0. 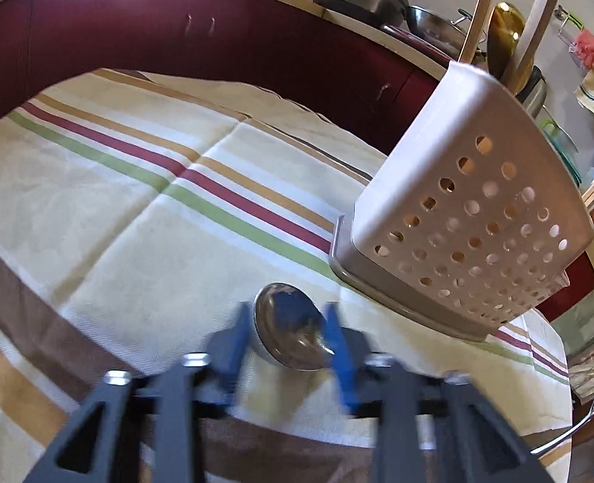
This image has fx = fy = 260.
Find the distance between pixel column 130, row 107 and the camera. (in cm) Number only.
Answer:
19.5
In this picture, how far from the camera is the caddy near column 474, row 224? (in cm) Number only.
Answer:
11.7
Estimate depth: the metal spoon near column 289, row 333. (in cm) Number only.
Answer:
12.1
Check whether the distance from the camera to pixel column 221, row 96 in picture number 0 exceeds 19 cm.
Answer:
yes
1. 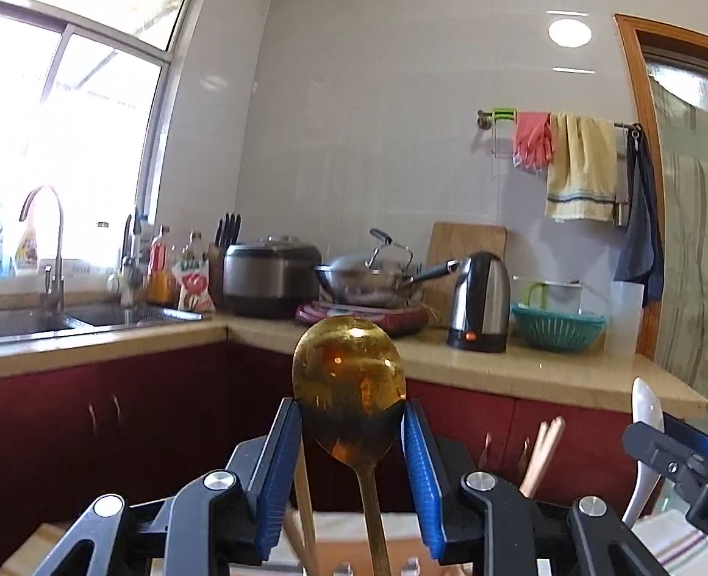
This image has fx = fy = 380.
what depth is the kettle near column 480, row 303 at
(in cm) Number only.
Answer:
81.3
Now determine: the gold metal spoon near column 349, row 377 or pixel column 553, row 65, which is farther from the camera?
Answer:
pixel column 553, row 65
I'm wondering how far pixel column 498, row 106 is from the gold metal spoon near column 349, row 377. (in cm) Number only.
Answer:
137.0
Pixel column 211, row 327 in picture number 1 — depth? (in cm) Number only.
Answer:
89.1
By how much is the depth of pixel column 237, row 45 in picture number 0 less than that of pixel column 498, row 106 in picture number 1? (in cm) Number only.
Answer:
63.4
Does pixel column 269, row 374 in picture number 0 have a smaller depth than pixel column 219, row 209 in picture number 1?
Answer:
yes
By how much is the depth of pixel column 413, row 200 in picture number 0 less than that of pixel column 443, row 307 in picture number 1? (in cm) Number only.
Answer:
107.2
